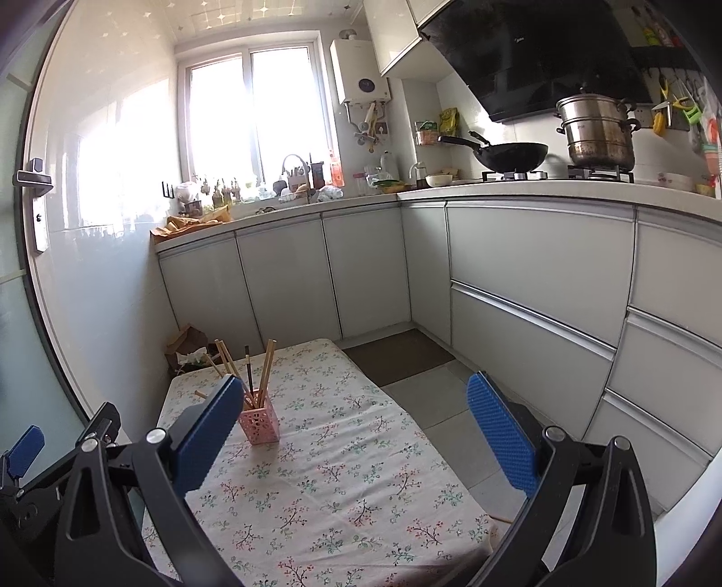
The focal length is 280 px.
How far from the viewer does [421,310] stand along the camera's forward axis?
1.395 metres

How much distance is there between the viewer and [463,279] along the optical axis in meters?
1.000

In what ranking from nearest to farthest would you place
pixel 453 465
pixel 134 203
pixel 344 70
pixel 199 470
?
pixel 199 470 → pixel 453 465 → pixel 134 203 → pixel 344 70

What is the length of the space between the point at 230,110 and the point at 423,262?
65.55 inches

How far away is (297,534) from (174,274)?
117.0 cm

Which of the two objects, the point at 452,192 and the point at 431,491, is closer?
the point at 431,491

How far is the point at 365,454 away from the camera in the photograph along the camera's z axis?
471 millimetres

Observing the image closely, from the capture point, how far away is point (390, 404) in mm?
605

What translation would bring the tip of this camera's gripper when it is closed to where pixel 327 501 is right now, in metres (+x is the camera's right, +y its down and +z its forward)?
(-0.049, 0.304, 0.246)

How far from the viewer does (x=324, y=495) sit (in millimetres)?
389

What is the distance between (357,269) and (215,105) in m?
1.576

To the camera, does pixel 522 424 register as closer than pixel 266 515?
Yes

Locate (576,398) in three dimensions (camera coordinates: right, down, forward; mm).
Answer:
(612, 277, 553)

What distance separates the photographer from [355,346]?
1496 mm

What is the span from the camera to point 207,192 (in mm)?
1516

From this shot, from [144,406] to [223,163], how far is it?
1.577 meters

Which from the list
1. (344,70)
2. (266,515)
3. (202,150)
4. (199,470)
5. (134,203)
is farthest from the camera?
(202,150)

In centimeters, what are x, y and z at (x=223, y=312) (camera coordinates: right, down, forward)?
(-61.9, 6.3, 119.8)

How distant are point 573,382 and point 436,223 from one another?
2.579 ft

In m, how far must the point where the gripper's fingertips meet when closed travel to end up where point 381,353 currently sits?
1.310

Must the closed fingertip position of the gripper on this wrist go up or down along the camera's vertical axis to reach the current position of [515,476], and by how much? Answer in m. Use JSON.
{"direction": "down", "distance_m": 0.022}

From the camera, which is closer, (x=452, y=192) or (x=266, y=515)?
(x=266, y=515)

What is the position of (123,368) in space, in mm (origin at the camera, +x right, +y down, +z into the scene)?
(-699, 209, 600)

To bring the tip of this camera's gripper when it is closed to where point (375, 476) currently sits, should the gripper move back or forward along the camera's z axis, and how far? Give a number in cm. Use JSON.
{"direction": "forward", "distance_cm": 28.9}

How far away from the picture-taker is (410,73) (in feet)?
4.151

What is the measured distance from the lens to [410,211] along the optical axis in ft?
4.109

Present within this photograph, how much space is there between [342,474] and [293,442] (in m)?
0.142
